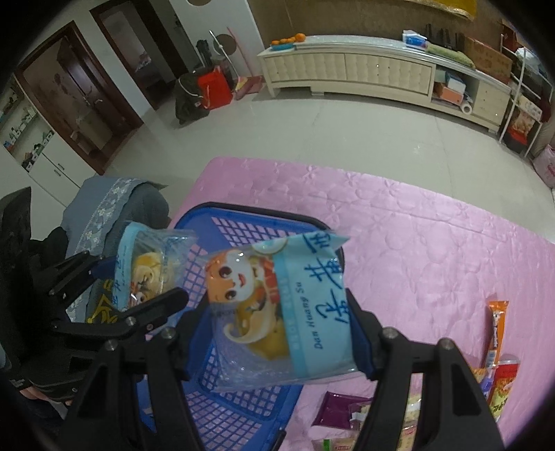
> What is the distance between the camera and the spot at 171,352 (centimetres)? Return JSON.
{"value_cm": 6.3}
> Report the depth value at the spot at 212,248. Answer in centimetres. Return JSON.
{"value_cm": 23.9}
> Along the optical axis, what's the offset from the spot at 316,213 to the spot at 122,201 (centimetres)? Return JSON.
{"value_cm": 19.6}
> Do you think the spot at 367,239 or the spot at 338,193 is closer to the camera? Return JSON.
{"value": "spot at 367,239"}
> Distance of the spot at 316,213 relative to the spot at 171,352 (centimetres)? Return JSON.
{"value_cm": 26.9}
> What's the range from the camera to the spot at 318,212 (centimetres)? Return JSON.
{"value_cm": 30.2}
> Based on this photo, what's the distance between the spot at 338,193 and the spot at 122,201 (centimetres)? Return JSON.
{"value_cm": 58.7}
> Let me check the distance from the spot at 212,248 to the spot at 367,239. Answer in centimetres. Return JSON.
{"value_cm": 20.0}
